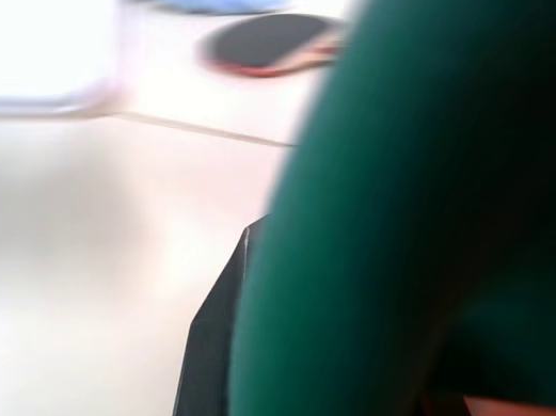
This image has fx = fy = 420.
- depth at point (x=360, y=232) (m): 0.07
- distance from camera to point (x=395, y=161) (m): 0.07
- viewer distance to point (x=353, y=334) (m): 0.06
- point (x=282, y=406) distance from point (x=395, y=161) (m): 0.04
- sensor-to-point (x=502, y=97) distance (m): 0.06
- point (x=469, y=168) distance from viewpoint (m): 0.07
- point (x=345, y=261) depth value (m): 0.07
